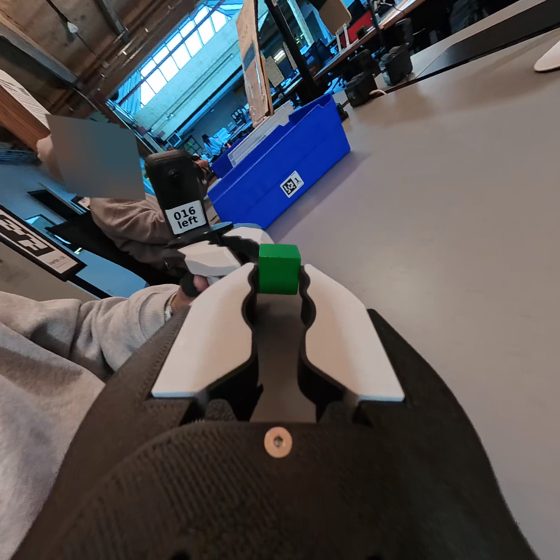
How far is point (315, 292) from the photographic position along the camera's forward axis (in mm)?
105

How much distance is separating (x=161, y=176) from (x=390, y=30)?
245.3 cm

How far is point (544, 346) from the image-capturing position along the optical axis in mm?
118

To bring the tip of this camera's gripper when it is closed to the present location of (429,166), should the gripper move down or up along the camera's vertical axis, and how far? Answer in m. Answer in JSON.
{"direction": "up", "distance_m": 0.124}

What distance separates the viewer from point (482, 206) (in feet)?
0.63

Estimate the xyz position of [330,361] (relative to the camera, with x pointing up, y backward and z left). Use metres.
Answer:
(-0.025, -0.073, -0.016)

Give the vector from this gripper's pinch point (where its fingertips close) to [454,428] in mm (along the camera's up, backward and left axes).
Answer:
(-43, 88, -43)

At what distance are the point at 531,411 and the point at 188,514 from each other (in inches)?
5.83

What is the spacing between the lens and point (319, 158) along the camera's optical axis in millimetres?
436

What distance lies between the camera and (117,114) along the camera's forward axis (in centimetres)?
490.9

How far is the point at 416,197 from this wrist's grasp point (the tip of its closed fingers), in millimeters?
197

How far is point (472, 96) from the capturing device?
0.31 metres

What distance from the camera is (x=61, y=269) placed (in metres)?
0.70

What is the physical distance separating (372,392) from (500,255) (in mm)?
163

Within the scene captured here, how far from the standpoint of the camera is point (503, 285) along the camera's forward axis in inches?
5.78

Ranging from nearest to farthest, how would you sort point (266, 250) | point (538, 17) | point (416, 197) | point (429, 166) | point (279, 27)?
point (266, 250)
point (416, 197)
point (429, 166)
point (538, 17)
point (279, 27)

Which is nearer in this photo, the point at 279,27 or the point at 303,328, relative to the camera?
the point at 303,328

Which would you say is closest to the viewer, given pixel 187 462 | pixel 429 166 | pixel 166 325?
pixel 187 462

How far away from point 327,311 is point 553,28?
0.52 meters

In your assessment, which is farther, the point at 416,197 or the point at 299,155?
the point at 299,155

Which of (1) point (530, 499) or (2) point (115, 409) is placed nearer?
(2) point (115, 409)

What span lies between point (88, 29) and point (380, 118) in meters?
6.13

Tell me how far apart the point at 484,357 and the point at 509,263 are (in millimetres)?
69

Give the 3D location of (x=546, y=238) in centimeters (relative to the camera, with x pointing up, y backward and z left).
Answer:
(2.6, -14.9, -16.8)

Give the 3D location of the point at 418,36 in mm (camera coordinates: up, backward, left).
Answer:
(1768, -1707, -1010)

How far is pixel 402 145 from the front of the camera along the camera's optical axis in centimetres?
34.3

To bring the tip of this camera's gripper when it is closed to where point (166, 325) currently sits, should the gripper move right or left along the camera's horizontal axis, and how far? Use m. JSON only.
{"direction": "left", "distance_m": 0.041}
